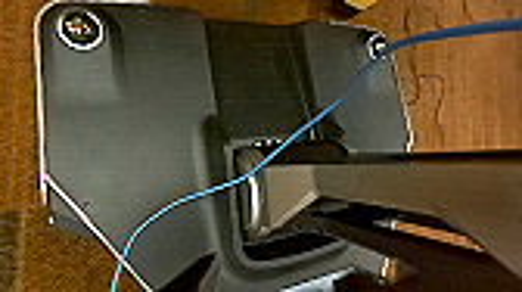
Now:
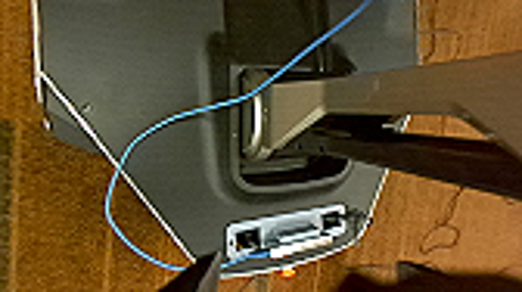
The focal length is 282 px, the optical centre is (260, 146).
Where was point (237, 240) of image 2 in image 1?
out of view
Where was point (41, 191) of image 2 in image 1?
[45, 279]
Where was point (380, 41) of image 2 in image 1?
[365, 100]
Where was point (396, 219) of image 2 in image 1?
hidden
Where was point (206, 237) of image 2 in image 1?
out of view
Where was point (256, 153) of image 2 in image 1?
[256, 232]
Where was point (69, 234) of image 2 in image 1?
out of view
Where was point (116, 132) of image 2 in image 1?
[117, 223]
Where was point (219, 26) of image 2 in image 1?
[211, 109]
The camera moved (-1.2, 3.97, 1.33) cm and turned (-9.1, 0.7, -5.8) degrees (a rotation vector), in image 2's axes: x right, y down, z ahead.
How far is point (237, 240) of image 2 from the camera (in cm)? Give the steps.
Same point in image 1: out of view, so can't triangulate
Depth ~ 42.5 cm
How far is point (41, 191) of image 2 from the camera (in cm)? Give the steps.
Same point in image 1: (45, 279)
Lens distortion: small
Corrected for the turn = (45, 279) rotated by (9.1, -0.7, 5.8) degrees = (42, 208)
Disparity in y = 208 - 191 = 17 px
Pixels from centre = 208 - 146 = 62 px
Depth = (focal length * move down - pixels from centre * move ahead) / disparity = (282 * 3.97 - 62 * 1.33) / 17 = (1119.54 - 82.46) / 17 = 1037.08 / 17 = 61.0 cm
